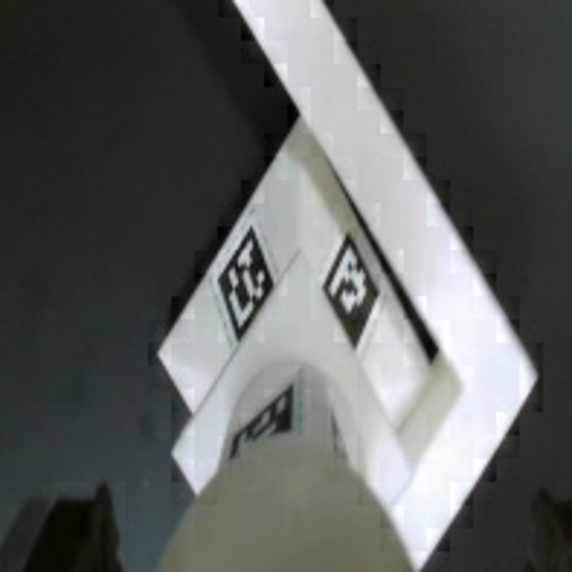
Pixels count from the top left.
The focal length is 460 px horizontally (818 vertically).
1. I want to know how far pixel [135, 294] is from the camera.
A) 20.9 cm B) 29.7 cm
A) 20.9 cm
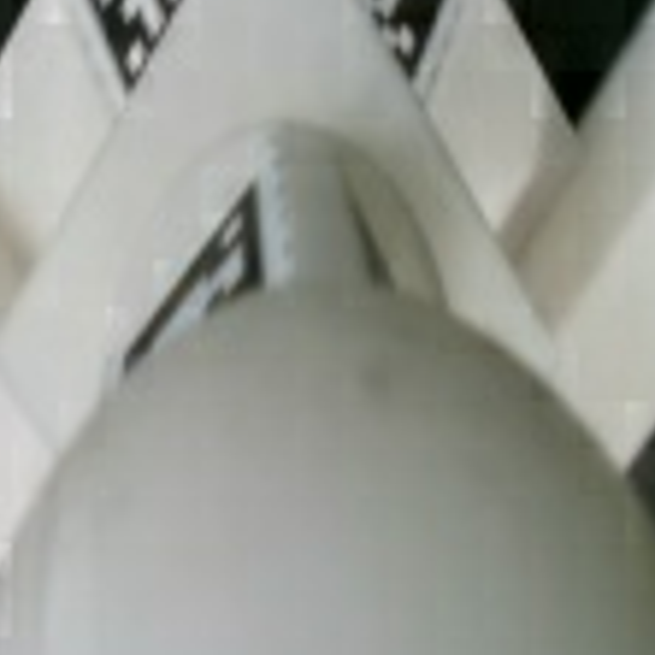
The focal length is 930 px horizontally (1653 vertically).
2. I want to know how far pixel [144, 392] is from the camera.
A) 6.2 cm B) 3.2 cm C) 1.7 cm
A) 6.2 cm
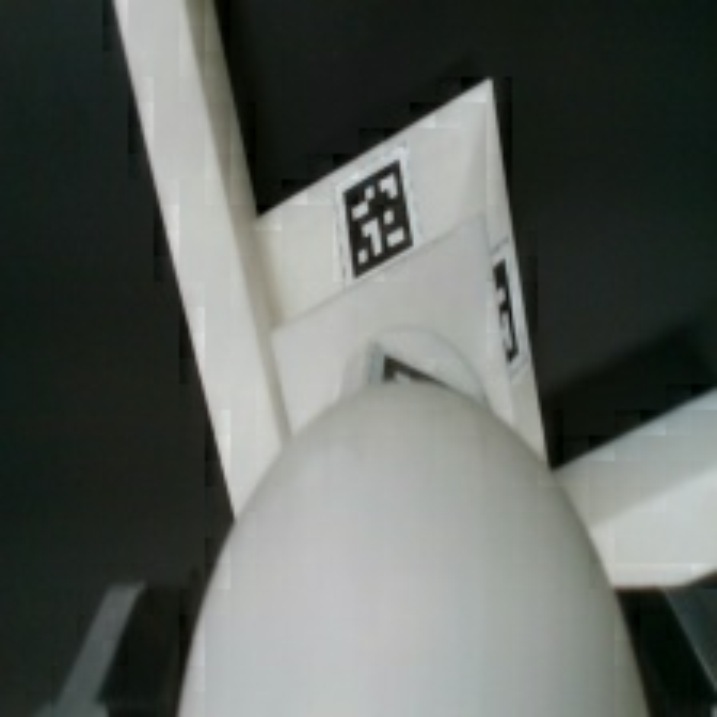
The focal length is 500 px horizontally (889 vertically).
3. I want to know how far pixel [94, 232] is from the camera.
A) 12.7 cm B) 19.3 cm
B) 19.3 cm
